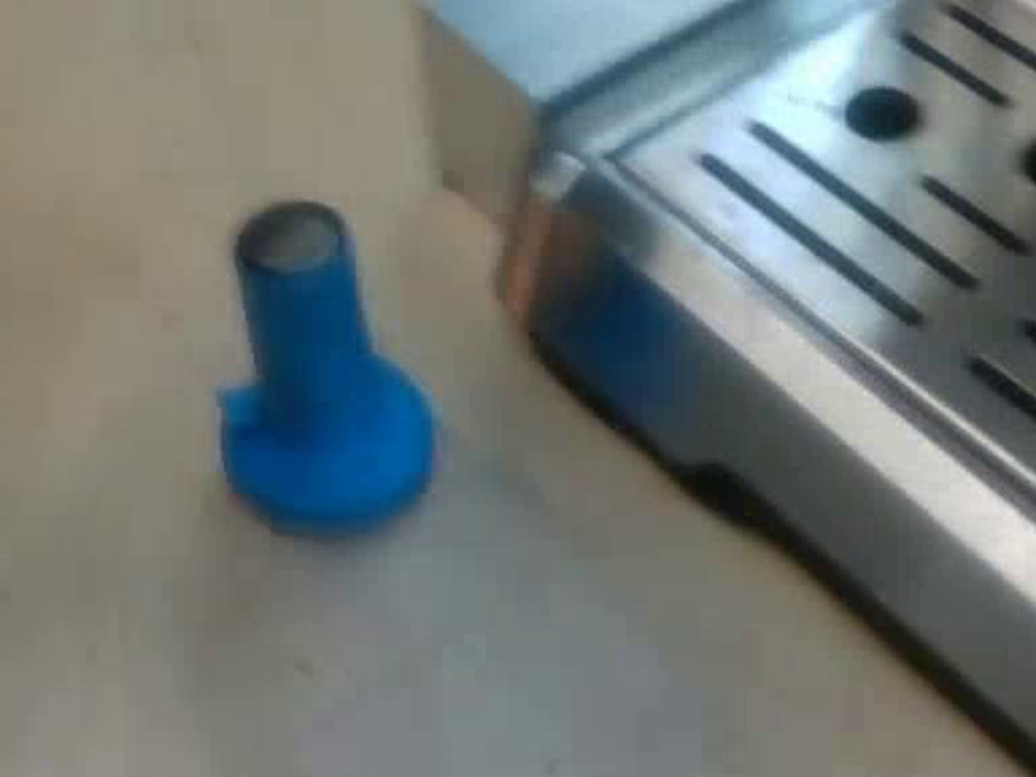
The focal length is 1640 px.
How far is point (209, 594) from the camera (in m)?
0.391
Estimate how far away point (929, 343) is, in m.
0.324
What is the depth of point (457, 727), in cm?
36.6
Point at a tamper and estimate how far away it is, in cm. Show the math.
Location: (317, 387)
Edges: (326, 206), (326, 535)
Size in the image = 535 − 206 = 329 px
Physical size ≈ 7.7 cm
Depth = focal length × physical size ÷ size in the image = 1640 × 7.7 ÷ 329 = 38.4 cm
